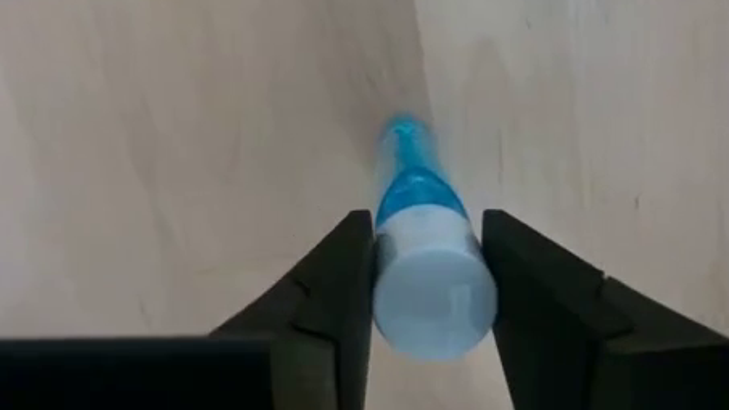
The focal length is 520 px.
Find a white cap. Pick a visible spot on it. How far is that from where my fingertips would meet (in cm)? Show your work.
Where the fingertips would meet: pixel (426, 229), depth ~ 10.9 cm
White cap: pixel (435, 301), depth ~ 8.6 cm
Forward = object depth - fingertip depth = 8.6 - 10.9 = -2.3 cm
Right of the fingertips ~ -0.1 cm
Down from the fingertips ~ 0.8 cm
Distance = sqrt(forward**2 + right**2 + down**2) = sqrt((-2.3)**2 + (-0.1)**2 + 0.8**2) = 2.4 cm
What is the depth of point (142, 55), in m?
0.176
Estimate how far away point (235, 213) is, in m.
0.191
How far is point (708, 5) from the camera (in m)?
0.170
